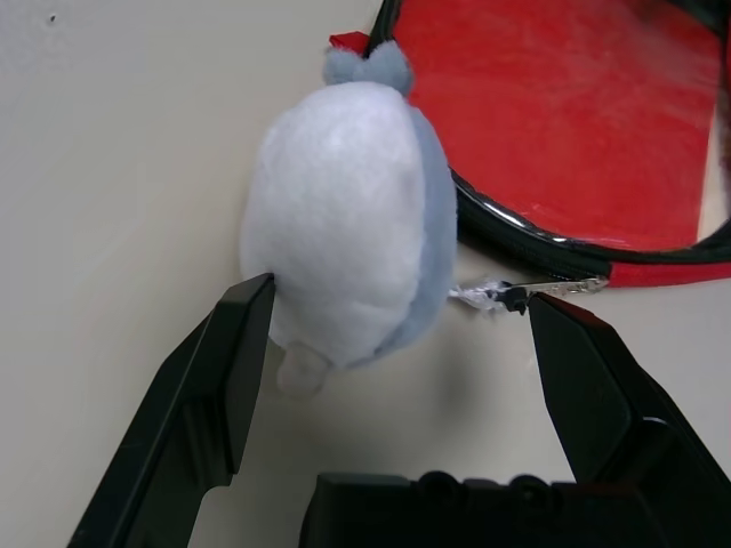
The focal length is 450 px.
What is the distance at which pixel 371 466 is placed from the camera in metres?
0.158

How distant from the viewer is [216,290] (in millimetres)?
179

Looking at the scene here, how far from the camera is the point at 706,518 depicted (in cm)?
7.0

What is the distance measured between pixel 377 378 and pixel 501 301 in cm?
5.7

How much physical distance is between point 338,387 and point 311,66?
157 mm

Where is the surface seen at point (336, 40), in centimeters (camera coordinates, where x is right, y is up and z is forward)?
(-1.5, 12.0, 22.7)

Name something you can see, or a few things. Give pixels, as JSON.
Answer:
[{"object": "plush pom-pom", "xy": [344, 227]}]

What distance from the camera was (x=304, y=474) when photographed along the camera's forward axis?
0.157 metres

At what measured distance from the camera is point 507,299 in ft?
0.577

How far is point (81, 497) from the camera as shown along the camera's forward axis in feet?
0.493

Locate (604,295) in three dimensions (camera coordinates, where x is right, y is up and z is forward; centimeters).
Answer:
(10.1, -0.8, 18.9)

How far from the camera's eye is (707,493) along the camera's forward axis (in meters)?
0.070

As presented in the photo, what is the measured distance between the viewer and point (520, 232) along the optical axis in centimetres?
17.8
